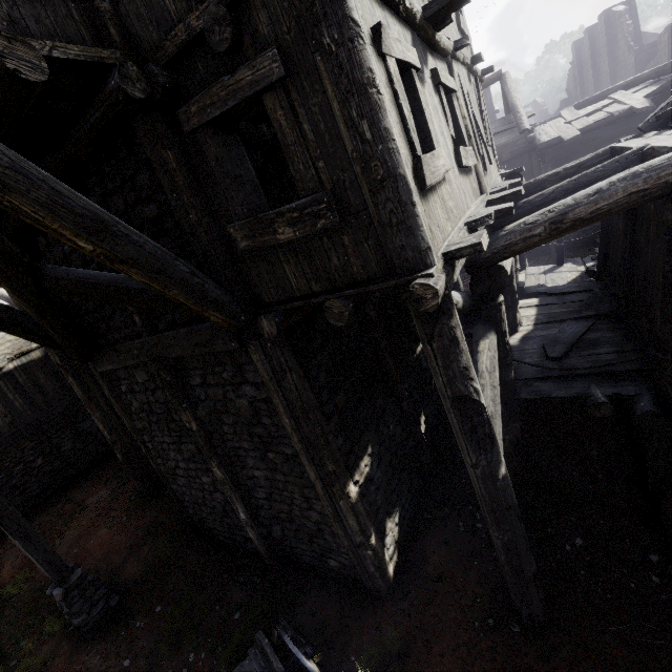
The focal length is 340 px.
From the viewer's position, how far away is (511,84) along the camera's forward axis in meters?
16.6

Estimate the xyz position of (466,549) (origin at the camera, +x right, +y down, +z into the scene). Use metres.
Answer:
(2.31, 3.78, 5.95)

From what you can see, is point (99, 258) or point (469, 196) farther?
point (469, 196)

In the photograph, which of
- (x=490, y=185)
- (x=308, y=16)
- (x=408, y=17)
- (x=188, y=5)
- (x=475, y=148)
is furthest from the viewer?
(x=490, y=185)

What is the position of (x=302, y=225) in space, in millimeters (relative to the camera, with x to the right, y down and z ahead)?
(-339, -1135, 3443)

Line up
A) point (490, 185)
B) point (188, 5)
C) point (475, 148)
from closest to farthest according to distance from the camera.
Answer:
point (188, 5) < point (475, 148) < point (490, 185)

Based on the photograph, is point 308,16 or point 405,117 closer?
point 308,16

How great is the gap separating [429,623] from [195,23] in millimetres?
8062

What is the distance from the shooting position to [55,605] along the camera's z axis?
770 centimetres

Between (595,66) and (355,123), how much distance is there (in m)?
42.5

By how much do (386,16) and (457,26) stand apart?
6.03m

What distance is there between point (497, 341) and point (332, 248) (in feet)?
10.6

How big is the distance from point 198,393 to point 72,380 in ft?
17.4

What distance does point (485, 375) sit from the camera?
4.57 meters

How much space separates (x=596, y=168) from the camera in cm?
551

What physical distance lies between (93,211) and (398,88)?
3.06 metres

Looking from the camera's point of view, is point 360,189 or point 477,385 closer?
point 360,189

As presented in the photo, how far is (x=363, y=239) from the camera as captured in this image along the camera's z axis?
3338 mm

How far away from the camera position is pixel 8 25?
2.77 meters

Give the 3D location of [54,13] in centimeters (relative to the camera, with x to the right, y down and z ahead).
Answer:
(-258, -296, 308)

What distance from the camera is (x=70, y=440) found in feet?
41.4

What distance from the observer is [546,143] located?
42.3 feet

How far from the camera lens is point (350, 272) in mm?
3564
